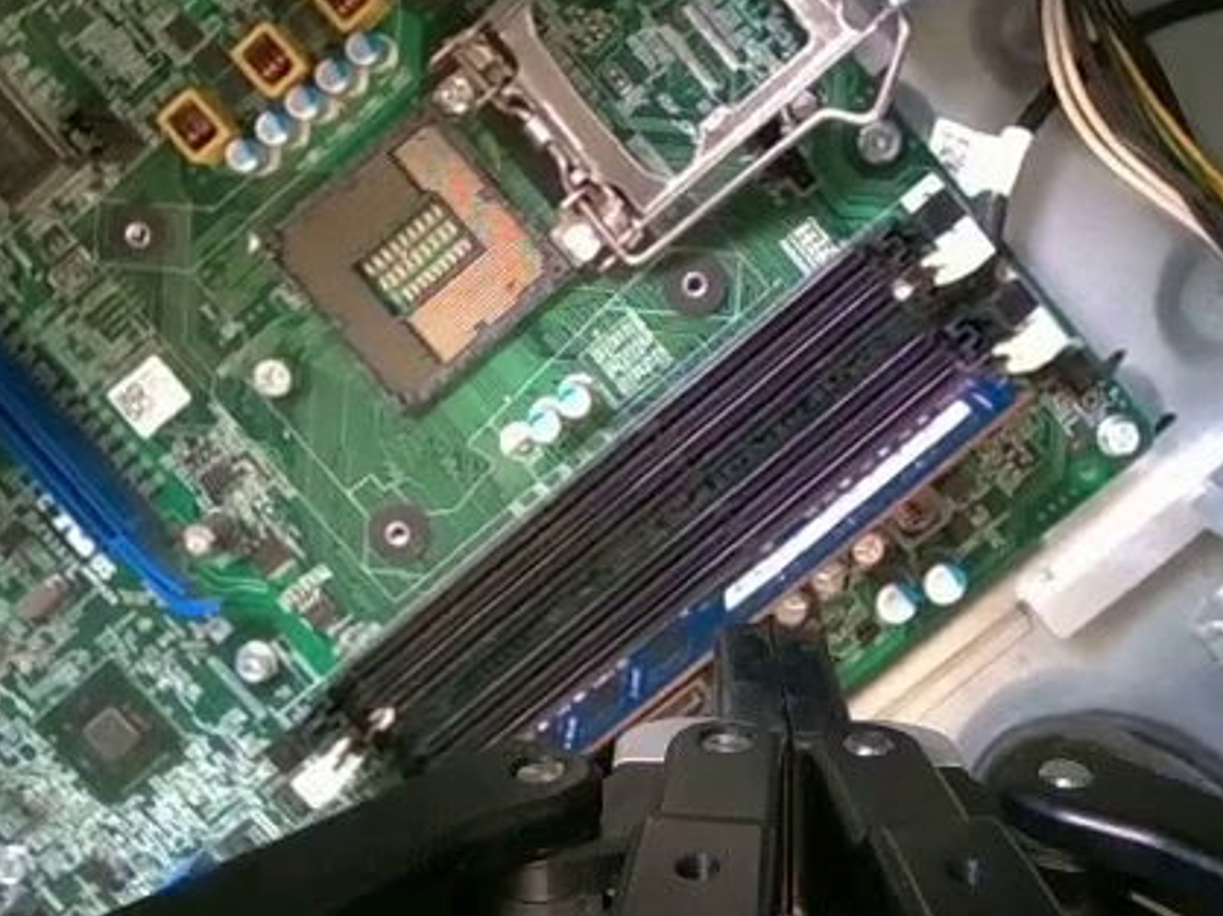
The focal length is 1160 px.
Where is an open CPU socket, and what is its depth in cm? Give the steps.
Pixel: (419, 247)
Edges: (344, 172), (491, 343)
Span in the image = √((491 - 344)² + (343 - 172)²) = 225 px
Actual span ≈ 4.1 cm
Depth = focal length · actual span / span in the image = 1160 · 4.1 / 225 = 21.1 cm
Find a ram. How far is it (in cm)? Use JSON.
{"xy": [841, 516], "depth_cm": 19.5}
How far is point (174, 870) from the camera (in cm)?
23.3
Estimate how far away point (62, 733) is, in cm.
22.8
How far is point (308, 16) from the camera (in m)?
0.213
